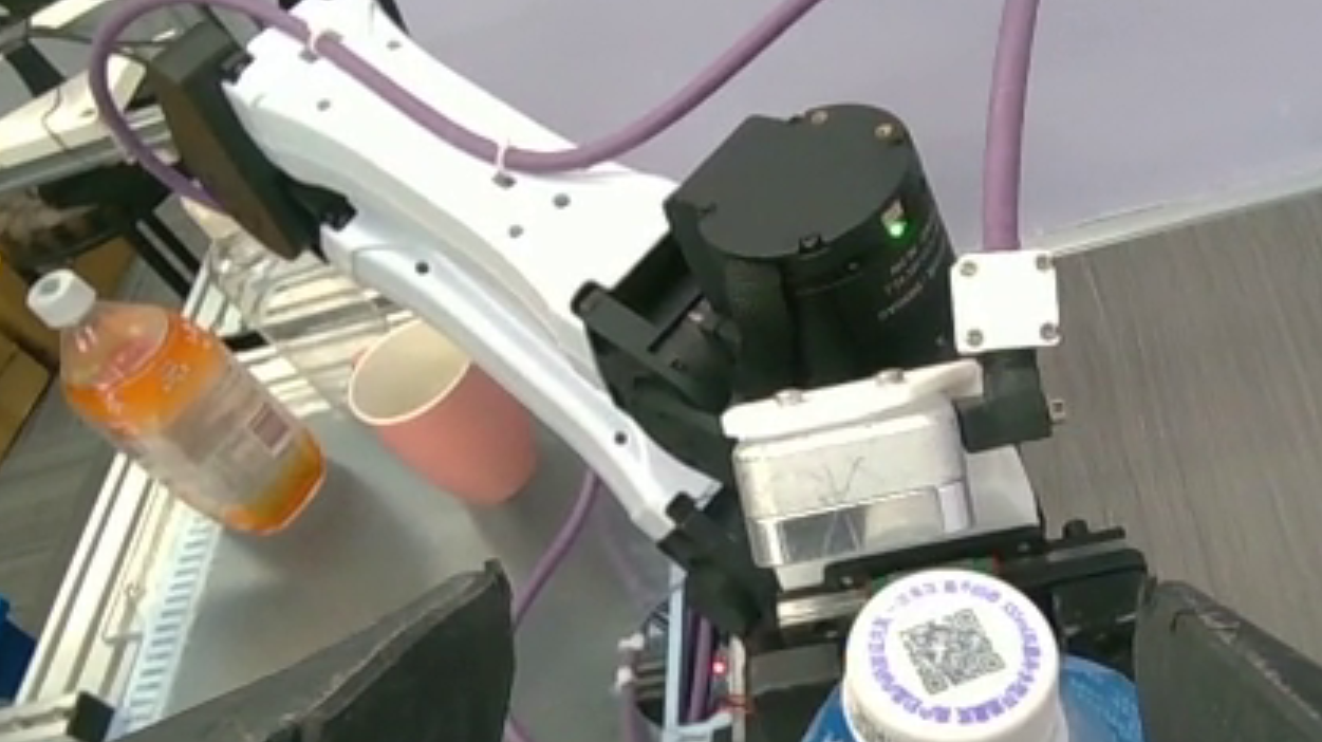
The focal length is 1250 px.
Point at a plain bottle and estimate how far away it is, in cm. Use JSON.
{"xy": [147, 375], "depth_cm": 72.2}
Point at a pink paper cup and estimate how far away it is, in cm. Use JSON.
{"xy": [423, 391], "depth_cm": 75.1}
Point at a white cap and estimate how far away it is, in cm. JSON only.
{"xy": [949, 689], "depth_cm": 16.5}
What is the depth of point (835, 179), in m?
0.30
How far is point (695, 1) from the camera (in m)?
0.72
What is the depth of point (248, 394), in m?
0.78
